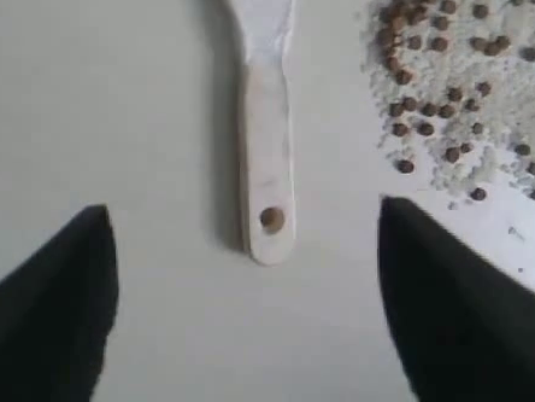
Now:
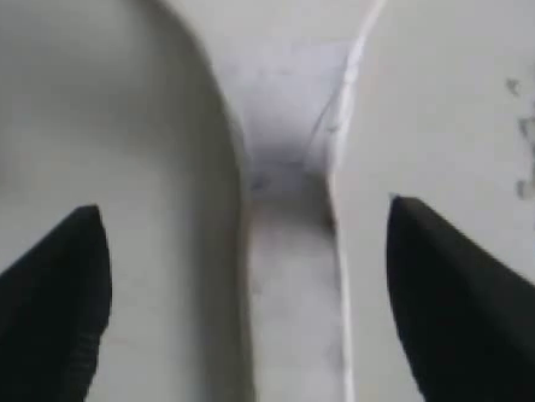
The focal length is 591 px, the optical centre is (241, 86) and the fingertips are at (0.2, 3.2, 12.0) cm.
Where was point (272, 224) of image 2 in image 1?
[256, 80]
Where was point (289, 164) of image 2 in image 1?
[265, 50]
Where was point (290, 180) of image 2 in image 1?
[265, 58]
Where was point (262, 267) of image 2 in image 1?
[251, 101]
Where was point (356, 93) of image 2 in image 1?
[295, 14]
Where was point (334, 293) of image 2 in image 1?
[284, 115]
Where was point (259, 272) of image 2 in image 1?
[250, 104]
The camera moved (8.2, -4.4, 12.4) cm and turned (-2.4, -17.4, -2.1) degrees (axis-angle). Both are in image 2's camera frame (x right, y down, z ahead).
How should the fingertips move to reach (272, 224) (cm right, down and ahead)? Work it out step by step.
Match in image 1: (256, 80)
Lens distortion: small
With the camera's turn undone = (256, 80) rotated by (2.4, 17.4, 2.1) degrees = (444, 58)
Parallax in x = 444 - 272 = 172 px
Pixels from centre = 444 - 241 = 203 px
Depth = (focal length · move right - pixels from centre · move ahead) / parallax = (591 · 8.2 - 203 · 12.4) / 172 = (4846.2 - 2517.2) / 172 = 2329 / 172 = 13.5 cm
Right of the camera = (x - centre x) · depth / focal length = (272 - 241) · 13.5 / 591 = 0.7 cm
Down from the camera = (y - centre y) · depth / focal length = (224 - 86) · 13.5 / 591 = 3.2 cm
From the fingertips = (right, down, depth) - fingertips = (0.7, 3.2, 13.5) - (0.2, 3.2, 12.0) = (0.5, 0.0, 1.5) cm
Between the fingers? maybe
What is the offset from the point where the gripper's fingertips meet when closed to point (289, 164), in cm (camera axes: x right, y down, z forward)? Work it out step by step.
Match in image 1: (265, 50)
Lens distortion: small
With the camera's turn undone = (265, 50) rotated by (2.4, 17.4, 2.1) degrees = (455, 26)
Parallax in x = 455 - 289 = 166 px
Pixels from centre = 455 - 241 = 214 px
Depth = (focal length · move right - pixels from centre · move ahead) / parallax = (591 · 8.2 - 214 · 12.4) / 166 = (4846.2 - 2653.6) / 166 = 2192.6 / 166 = 13.2 cm
Right of the camera = (x - centre x) · depth / focal length = (289 - 241) · 13.2 / 591 = 1.1 cm
Down from the camera = (y - centre y) · depth / focal length = (164 - 86) · 13.2 / 591 = 1.7 cm
From the fingertips = (right, down, depth) - fingertips = (1.1, 1.7, 13.2) - (0.2, 3.2, 12.0) = (0.9, -1.5, 1.2) cm
Between the fingers? no
